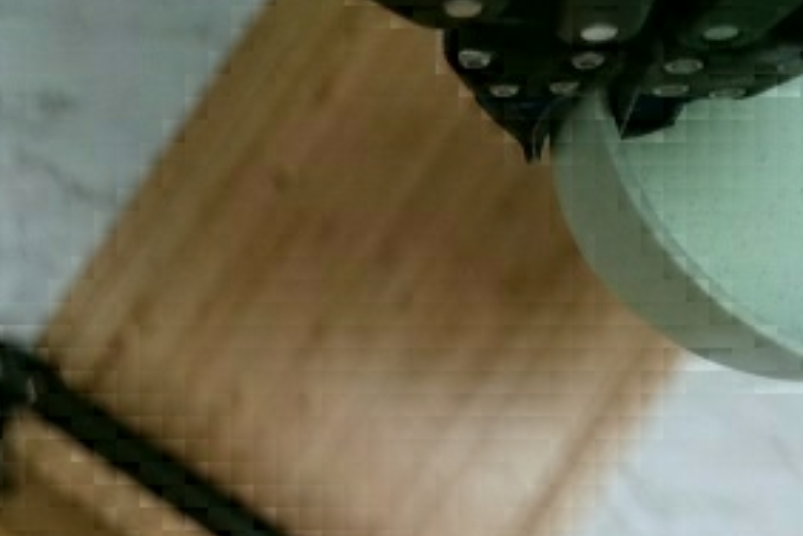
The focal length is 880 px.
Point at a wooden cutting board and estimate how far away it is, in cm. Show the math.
Position in the image: (340, 317)
Opposite edges: (169, 151), (614, 455)
Size in pixels = √((614 - 169)² + (455 - 151)²) = 539 px
Real size ≈ 28.5 cm
Distance from the camera = focal length · real size / size in pixels = 880 · 28.5 / 539 = 46.5 cm
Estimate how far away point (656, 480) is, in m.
0.46
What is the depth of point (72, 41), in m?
0.50
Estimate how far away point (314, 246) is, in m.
0.47
